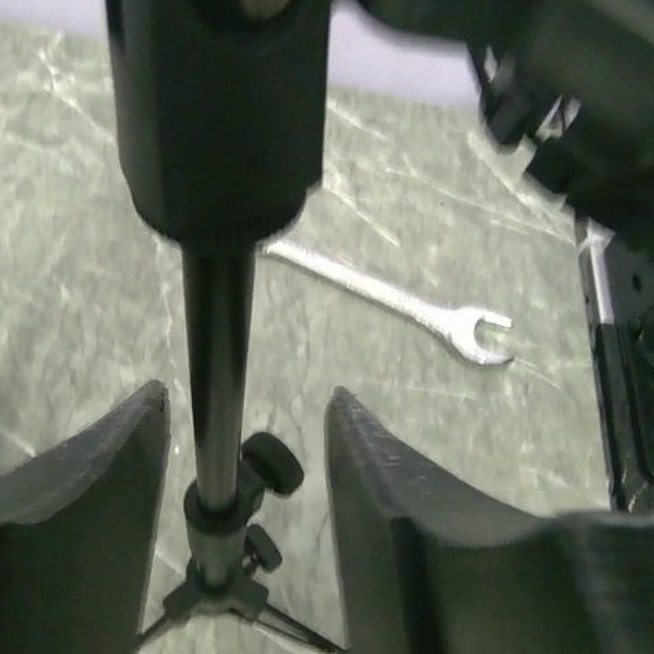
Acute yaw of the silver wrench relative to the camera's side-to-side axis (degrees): 19 degrees
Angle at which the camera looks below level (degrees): 54 degrees
